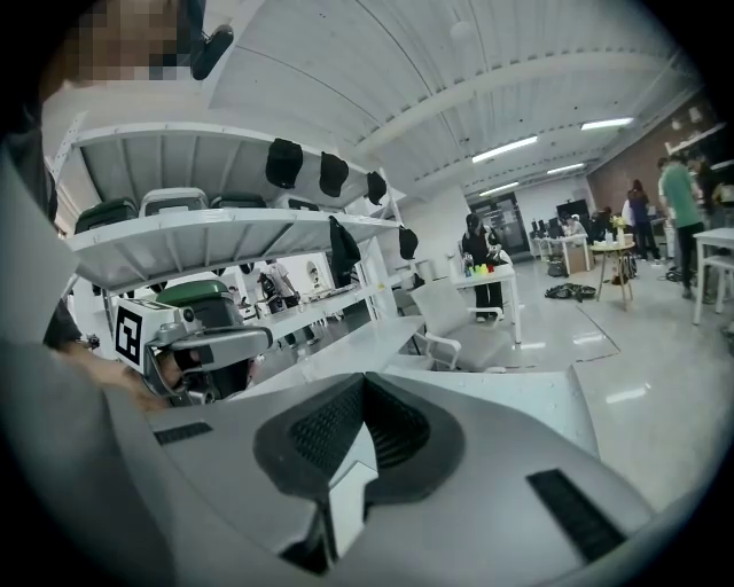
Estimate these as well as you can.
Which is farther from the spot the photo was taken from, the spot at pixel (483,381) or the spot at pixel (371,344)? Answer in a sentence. From the camera's viewpoint, the farther of the spot at pixel (483,381) and the spot at pixel (371,344) is the spot at pixel (371,344).
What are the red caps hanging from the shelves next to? The hanging caps are black, not red.
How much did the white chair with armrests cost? The photo can't show that.
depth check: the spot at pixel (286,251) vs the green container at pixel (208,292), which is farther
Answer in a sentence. Of the two, the spot at pixel (286,251) and the green container at pixel (208,292), the farther is the spot at pixel (286,251).
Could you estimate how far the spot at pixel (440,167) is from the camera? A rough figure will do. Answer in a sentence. The spot at pixel (440,167) appears at a camera distance of 123 inches.
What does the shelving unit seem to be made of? It seems to be made of white-painted metal.
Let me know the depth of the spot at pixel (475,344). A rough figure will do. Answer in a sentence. The camera is separated from the spot at pixel (475,344) by 42 inches.
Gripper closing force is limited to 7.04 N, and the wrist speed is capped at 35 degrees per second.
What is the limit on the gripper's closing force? 7.04 N
